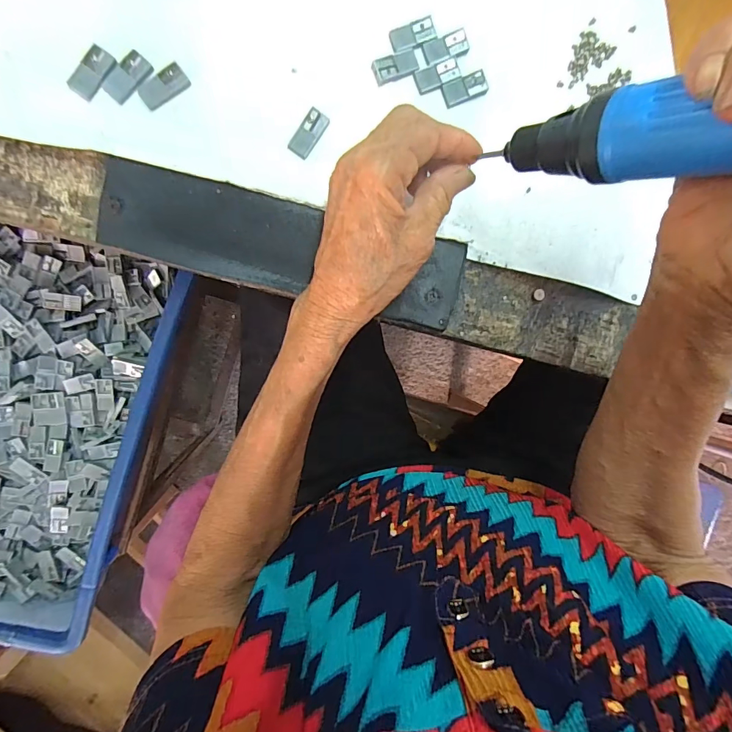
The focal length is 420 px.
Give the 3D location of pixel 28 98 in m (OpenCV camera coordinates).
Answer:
(-0.186, -0.147, 0.229)

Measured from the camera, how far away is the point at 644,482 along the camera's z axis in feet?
0.76

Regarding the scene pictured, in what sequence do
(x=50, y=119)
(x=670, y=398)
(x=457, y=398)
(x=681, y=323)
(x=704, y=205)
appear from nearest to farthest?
(x=704, y=205) < (x=681, y=323) < (x=670, y=398) < (x=50, y=119) < (x=457, y=398)

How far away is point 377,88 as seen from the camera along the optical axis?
0.26 metres

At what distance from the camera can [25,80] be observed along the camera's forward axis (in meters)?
0.23

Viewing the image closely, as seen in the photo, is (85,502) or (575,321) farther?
(85,502)

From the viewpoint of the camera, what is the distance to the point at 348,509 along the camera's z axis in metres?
0.28

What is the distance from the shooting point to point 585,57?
0.27m

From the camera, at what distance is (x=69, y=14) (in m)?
0.24

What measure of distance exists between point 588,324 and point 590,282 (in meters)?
0.03

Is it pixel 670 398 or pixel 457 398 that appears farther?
pixel 457 398

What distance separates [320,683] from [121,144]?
296 millimetres

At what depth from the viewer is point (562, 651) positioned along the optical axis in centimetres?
18.9

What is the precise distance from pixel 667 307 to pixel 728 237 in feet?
0.13

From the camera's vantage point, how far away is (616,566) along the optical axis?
0.24 metres

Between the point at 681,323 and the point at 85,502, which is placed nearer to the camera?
the point at 681,323

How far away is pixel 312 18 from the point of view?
0.26m

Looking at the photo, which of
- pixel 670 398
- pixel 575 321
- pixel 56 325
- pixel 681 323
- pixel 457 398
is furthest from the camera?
pixel 457 398

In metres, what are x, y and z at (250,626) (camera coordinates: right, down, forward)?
(-0.058, 0.130, 0.208)

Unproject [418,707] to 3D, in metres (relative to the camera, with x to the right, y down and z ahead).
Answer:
(0.022, 0.143, 0.175)

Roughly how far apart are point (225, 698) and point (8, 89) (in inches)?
12.77

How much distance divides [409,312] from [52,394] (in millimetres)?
323

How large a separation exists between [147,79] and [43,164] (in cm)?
7.7
